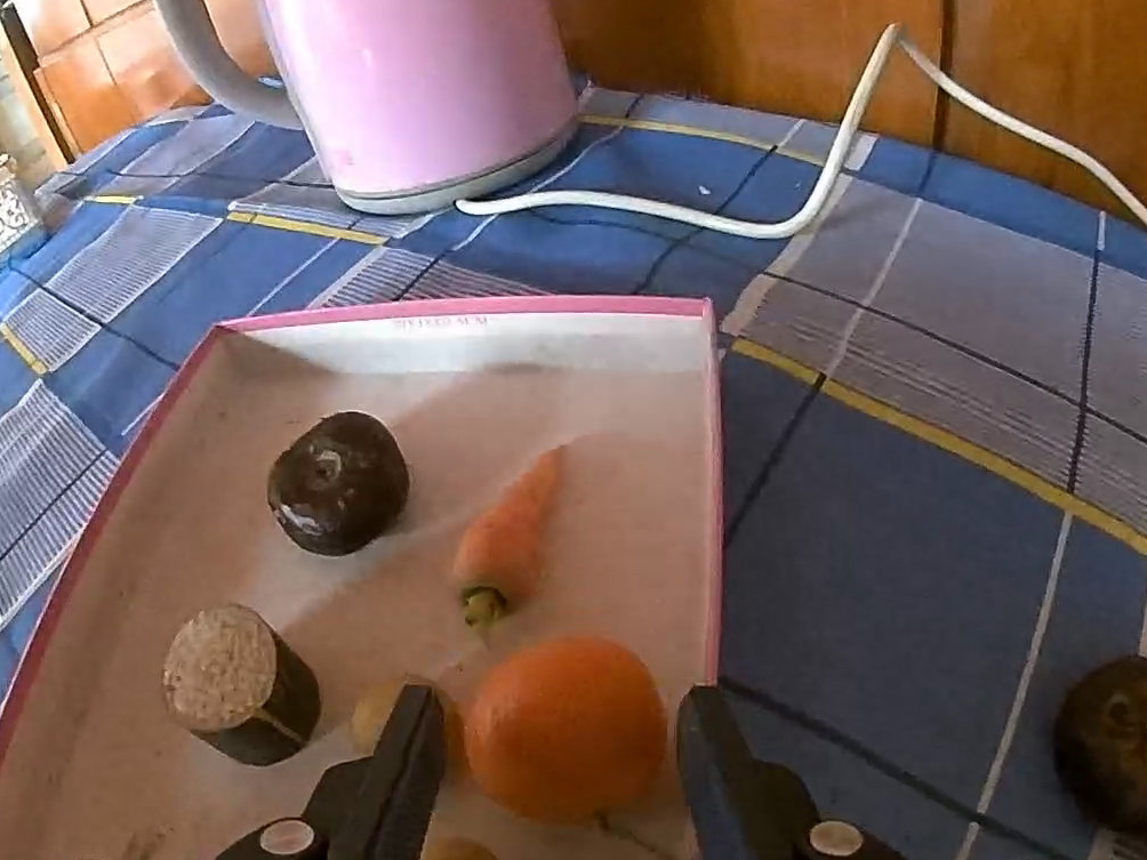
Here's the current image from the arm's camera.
Compared with the orange @ column 564, row 726, does the dark round fruit @ column 343, row 479 need the focus ring turned more toward minimum focus?
no
Is the dark round fruit @ column 343, row 479 the wrong answer to 'which is more to the left in this image, the dark round fruit @ column 343, row 479 or the orange @ column 564, row 726?'
no
Sorting the orange @ column 564, row 726 and the dark round fruit @ column 343, row 479 by pixel row counted from the top, largest first, which ends up first in the list: the orange @ column 564, row 726 or the dark round fruit @ column 343, row 479?
the orange
In a coordinate system for this image where y increases upward, would the dark round fruit @ column 343, row 479 get a lower y value than the orange @ column 564, row 726?
no
Which side border of the image, right or left, has more space between it and the dark round fruit @ column 343, row 479?
right
